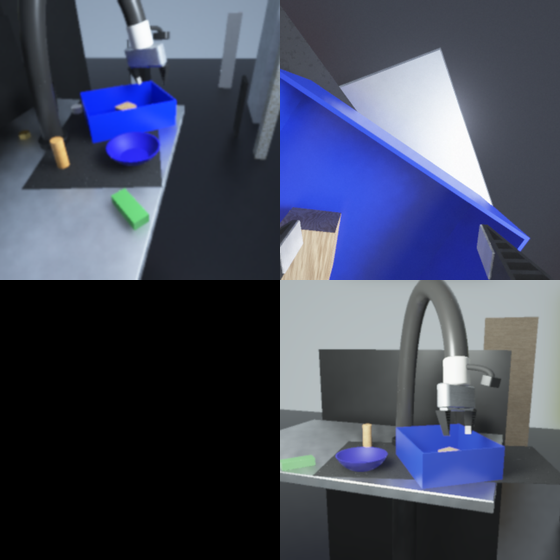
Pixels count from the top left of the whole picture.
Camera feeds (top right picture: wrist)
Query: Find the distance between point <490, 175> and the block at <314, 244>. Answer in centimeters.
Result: ~109.8 cm.
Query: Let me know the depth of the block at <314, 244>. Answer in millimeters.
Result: ~195 mm.
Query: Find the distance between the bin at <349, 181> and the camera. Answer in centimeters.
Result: ~23.2 cm.
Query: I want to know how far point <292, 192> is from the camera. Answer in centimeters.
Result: ~22.3 cm.
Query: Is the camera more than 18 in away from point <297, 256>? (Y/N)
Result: N.
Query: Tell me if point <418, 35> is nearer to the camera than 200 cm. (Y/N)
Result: Y.
